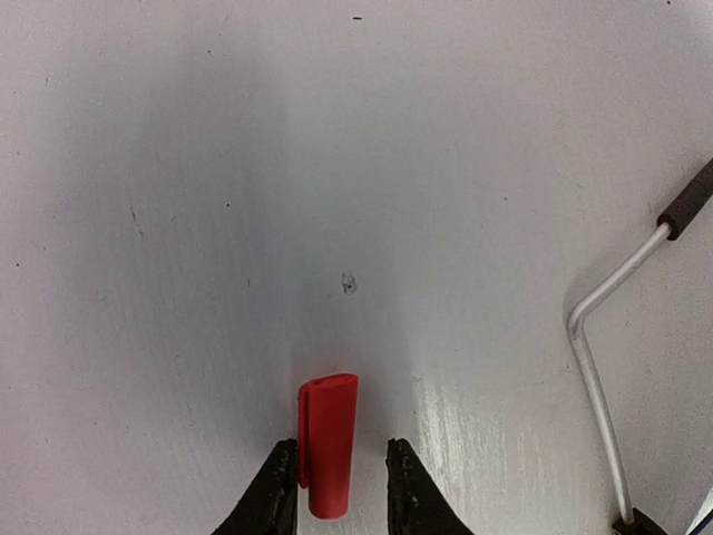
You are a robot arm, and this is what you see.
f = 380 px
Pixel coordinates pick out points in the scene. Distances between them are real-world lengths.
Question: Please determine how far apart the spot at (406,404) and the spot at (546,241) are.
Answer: 2.4 inches.

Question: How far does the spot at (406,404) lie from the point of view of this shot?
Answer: 3.9 inches.

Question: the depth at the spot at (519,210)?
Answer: 3.9 inches.

